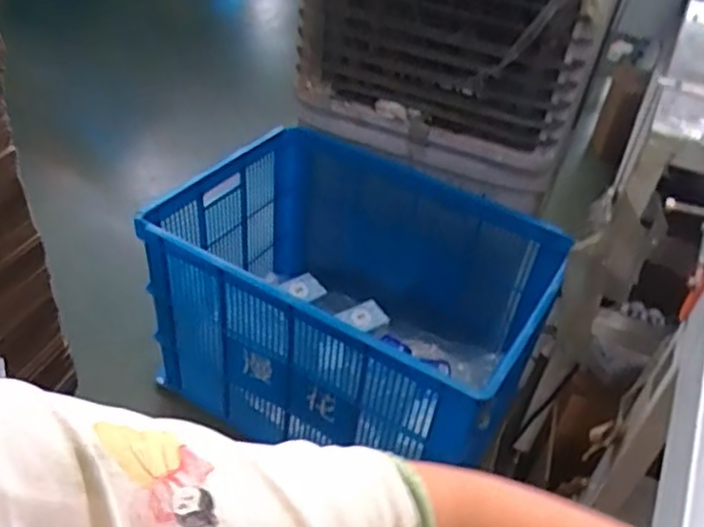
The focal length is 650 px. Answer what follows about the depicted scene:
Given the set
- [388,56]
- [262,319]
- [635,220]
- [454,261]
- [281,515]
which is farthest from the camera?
[454,261]

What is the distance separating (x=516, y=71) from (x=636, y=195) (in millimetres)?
474

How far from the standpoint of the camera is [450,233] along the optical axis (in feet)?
5.264

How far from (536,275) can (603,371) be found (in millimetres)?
307

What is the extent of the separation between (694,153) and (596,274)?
0.240 meters

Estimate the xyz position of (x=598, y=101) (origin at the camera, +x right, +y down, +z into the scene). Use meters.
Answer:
(1.021, -0.670, 2.734)

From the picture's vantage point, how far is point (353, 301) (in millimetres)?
1794

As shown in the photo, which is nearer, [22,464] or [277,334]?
[22,464]

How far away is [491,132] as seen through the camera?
1456 mm

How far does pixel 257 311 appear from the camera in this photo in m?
1.244

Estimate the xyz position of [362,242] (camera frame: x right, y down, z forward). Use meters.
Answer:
(0.028, -0.054, 1.698)

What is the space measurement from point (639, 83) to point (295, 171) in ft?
4.880

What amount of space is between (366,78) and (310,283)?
1.860 ft

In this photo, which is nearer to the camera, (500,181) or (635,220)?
(635,220)

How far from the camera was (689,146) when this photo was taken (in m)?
0.928

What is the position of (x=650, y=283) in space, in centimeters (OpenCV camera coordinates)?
(65.5, 4.5, 143.0)

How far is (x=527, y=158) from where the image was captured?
57.89 inches

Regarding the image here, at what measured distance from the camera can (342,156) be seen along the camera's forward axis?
1.548 metres

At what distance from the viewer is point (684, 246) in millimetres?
1038

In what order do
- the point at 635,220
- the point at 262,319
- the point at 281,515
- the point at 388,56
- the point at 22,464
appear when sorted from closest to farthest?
the point at 22,464 < the point at 281,515 < the point at 635,220 < the point at 262,319 < the point at 388,56

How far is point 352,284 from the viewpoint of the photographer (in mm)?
1793

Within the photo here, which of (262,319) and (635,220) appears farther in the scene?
(262,319)

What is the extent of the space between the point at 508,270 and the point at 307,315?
0.585m
